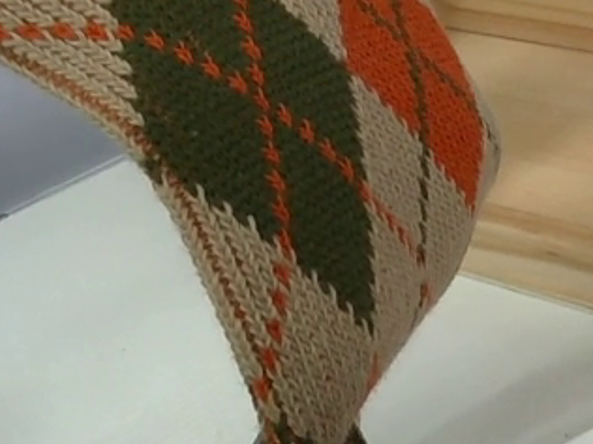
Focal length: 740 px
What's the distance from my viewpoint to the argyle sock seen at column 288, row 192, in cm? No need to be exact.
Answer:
~9 cm
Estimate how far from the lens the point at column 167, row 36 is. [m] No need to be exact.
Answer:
~0.09 m
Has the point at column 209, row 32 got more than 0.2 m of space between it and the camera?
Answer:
nope
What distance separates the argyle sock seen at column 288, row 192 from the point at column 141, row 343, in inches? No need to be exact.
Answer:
~15 in
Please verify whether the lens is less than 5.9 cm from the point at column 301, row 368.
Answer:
nope
